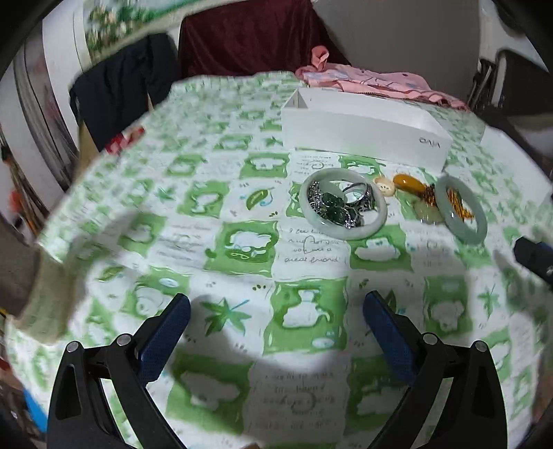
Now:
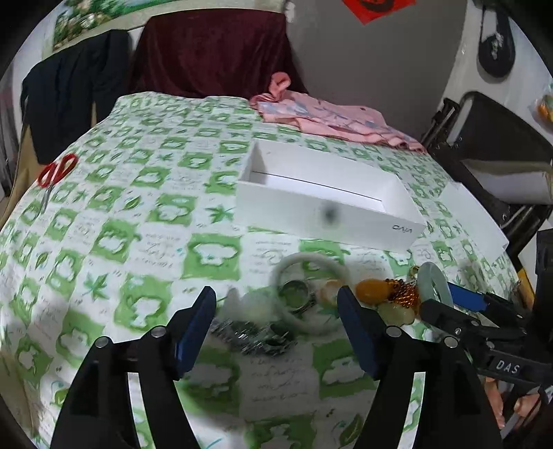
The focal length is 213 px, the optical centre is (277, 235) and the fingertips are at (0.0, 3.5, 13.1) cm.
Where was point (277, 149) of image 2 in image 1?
[317, 94]
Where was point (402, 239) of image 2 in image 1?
[433, 155]
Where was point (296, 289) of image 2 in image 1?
[336, 183]
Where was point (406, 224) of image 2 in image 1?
[432, 137]
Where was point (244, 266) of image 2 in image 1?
[291, 169]
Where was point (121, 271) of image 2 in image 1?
[187, 182]
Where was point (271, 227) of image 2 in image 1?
[314, 146]
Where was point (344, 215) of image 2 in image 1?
[374, 129]
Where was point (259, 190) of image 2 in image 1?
[300, 113]
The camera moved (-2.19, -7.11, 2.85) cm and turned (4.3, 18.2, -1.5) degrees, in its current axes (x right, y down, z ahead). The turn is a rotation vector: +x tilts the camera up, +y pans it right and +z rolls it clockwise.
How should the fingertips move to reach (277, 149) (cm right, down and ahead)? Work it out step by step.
In image 1: (317, 94)
Lens distortion: too large to triangulate
Depth ≈ 22.2 cm
Right of the camera ≈ 0.0 cm
Down from the camera ≈ -9.5 cm
From the fingertips = (right, down, depth) - fingertips = (0.0, -9.5, 22.2) - (0.0, 3.5, 13.1) = (0.0, -13.0, 9.1) cm
Would the fingertips close on that exact spot? no
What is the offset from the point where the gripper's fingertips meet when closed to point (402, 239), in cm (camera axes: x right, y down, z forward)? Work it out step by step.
In image 1: (433, 155)
Lens distortion: too large to triangulate
Depth ≈ 19.2 cm
Right of the camera ≈ 12.8 cm
Down from the camera ≈ 0.4 cm
From the fingertips = (right, down, depth) - fingertips = (12.8, 0.4, 19.2) - (0.0, 3.5, 13.1) = (12.8, -3.1, 6.1) cm
Would the fingertips close on that exact spot? no
